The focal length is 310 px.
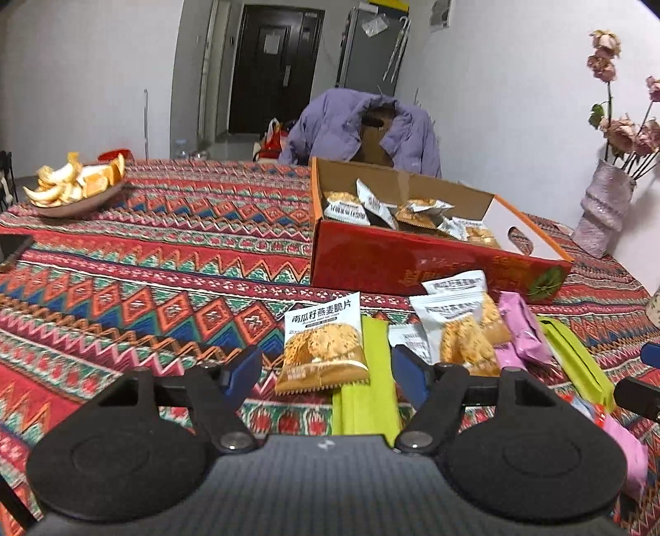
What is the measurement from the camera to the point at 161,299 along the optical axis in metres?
0.241

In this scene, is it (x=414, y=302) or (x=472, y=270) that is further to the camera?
(x=472, y=270)

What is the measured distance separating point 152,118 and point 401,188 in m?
2.584

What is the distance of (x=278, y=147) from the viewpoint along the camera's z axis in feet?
4.657

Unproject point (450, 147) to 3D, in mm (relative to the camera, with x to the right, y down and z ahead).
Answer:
(715, -744, 1594)

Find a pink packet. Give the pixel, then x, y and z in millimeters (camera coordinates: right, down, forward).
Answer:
[522, 330], at (171, 48, 230)

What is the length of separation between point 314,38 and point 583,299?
467.7cm

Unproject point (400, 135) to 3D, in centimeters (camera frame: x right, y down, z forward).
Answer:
(28.3, -54.7, 109.6)

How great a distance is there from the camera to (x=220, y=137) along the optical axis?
12.680 ft

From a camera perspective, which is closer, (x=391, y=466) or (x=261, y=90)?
(x=391, y=466)

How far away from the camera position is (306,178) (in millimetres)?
552

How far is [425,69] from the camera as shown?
6.132 feet

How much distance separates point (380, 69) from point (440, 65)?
976mm

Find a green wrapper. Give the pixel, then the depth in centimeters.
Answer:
[366,396], 17.5 centimeters

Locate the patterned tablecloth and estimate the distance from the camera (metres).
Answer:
(144, 264), 0.274 metres

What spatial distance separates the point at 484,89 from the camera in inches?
47.79

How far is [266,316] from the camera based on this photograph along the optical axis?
0.248 m

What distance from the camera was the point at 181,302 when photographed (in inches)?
9.54

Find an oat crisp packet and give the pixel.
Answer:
(321,344)

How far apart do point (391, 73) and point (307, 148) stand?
2.015 m

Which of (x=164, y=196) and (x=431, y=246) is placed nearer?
(x=431, y=246)
